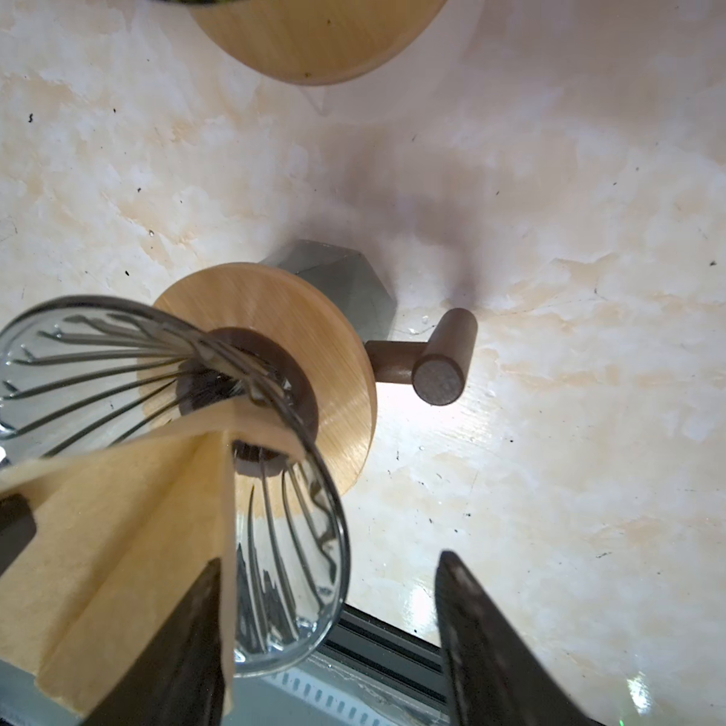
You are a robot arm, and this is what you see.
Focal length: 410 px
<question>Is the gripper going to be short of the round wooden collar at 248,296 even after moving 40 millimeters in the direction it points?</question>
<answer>Yep.</answer>
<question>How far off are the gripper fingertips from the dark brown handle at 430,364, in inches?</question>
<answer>3.0 inches.</answer>
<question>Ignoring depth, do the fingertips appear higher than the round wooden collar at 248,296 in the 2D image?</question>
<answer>Nope.</answer>
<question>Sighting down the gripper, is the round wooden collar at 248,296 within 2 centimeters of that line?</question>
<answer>Nope.</answer>
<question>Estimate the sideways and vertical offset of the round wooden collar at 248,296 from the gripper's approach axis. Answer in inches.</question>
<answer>1.1 inches to the left, then 1.5 inches up.</answer>
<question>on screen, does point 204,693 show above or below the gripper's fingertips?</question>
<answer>Below.</answer>
